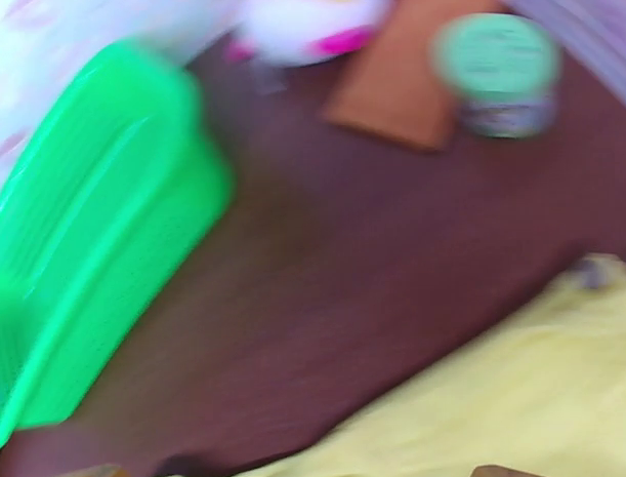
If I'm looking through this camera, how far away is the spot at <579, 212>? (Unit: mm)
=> 215 mm.
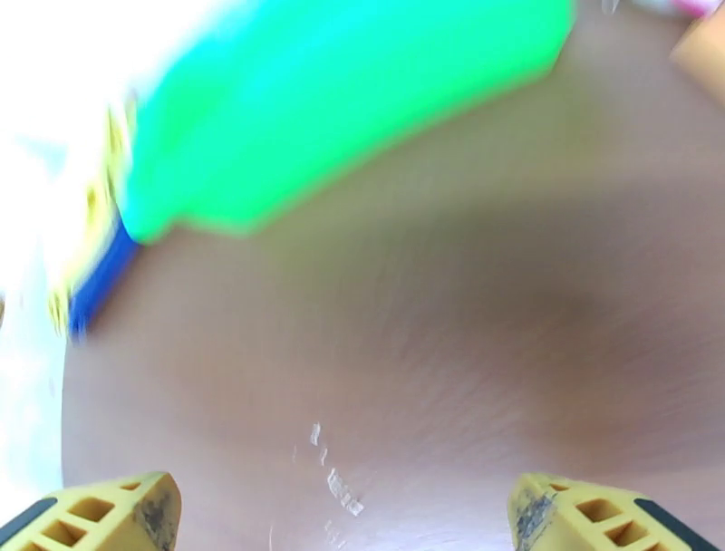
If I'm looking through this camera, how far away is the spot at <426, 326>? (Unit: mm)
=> 199 mm.
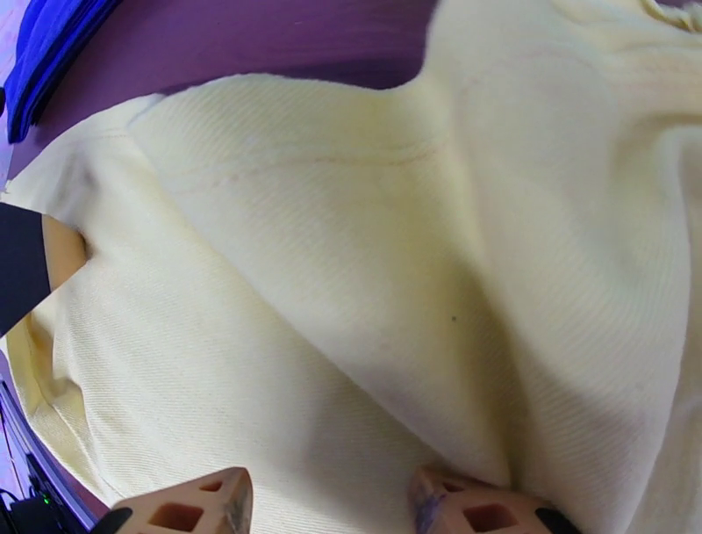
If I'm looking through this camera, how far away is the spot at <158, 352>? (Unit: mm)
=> 127 mm.
